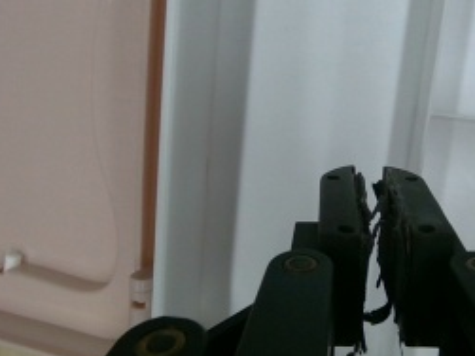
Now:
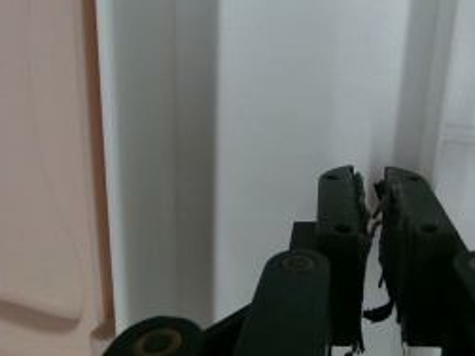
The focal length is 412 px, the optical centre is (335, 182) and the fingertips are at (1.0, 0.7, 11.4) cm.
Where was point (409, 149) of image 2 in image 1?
[402, 136]
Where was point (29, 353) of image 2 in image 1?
[61, 310]
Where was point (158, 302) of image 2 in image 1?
[186, 270]
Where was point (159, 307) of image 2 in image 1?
[186, 275]
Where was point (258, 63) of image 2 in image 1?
[282, 57]
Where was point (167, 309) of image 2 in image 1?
[191, 279]
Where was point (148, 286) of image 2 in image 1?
[180, 257]
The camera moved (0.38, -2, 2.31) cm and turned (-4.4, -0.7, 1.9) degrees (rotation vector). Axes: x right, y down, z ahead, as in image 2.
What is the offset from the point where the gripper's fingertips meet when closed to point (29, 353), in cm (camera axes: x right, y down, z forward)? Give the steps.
Match in image 1: (61, 310)
Lens distortion: small
With the camera's turn undone = (61, 310) rotated by (4.4, 0.7, -1.9) degrees = (78, 284)
Shift in y = 284 - 353 = -69 px
Pixels from centre = 284 - 182 = 102 px
Depth = (focal length × move down - pixels from centre × move ahead) / shift = (412 × (-2) - 102 × 2.31) / (-69) = (-824 - 235.62) / (-69) = -1059.62 / (-69) = 15.4 cm
Right of the camera ≈ -11.6 cm
Down from the camera ≈ 6.5 cm
Offset = (right, down, depth) - fingertips = (-11.6, 6.5, 15.4) - (1.0, 0.7, 11.4) = (-12.6, 5.8, 4.0) cm
Between the fingers? no
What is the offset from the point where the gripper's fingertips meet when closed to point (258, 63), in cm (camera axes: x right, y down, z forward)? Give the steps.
Match in image 1: (282, 57)
Lens distortion: small
With the camera's turn undone = (282, 57) rotated by (4.4, 0.7, -1.9) degrees = (281, 24)
Shift in y = 24 - 63 = -39 px
Pixels from centre = 24 - 182 = -158 px
Depth = (focal length × move down - pixels from centre × move ahead) / shift = (412 × (-2) - (-158) × 2.31) / (-39) = (-824 - (-364.98)) / (-39) = -459.02 / (-39) = 11.8 cm
Right of the camera = (x - centre x) × depth / focal length = (258 - 335) × 11.8 / 412 = -2.2 cm
Down from the camera = (y - centre y) × depth / focal length = (63 - 182) × 11.8 / 412 = -3.4 cm
Offset = (right, down, depth) - fingertips = (-2.2, -3.4, 11.8) - (1.0, 0.7, 11.4) = (-3.2, -4.1, 0.4) cm
Between the fingers? no
